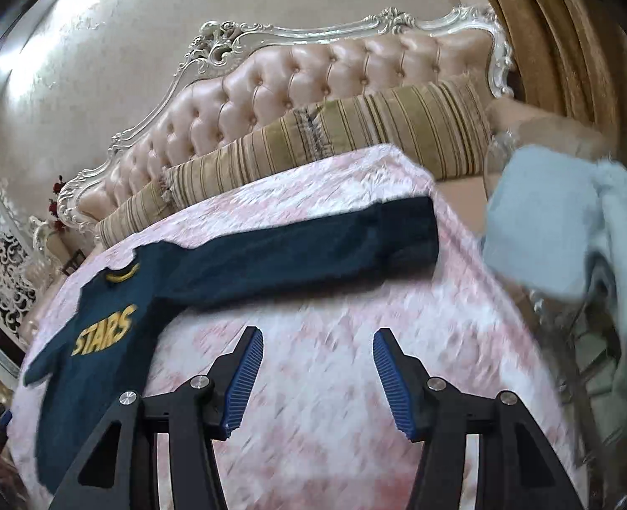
I need to know which is nearer the camera, the point at 243,386 or the point at 481,288. Return JSON.
=> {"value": "point at 243,386"}
Which one is more in the foreground, the point at 462,330 or the point at 268,200? Return JSON.
=> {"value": "point at 462,330"}
ok so the point at 350,283 and the point at 165,118, which one is further away from the camera in this shot
Return JSON.
=> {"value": "point at 165,118"}
Does the point at 229,121 sit beyond the 1 meter mark from the camera? Return JSON.
=> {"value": false}
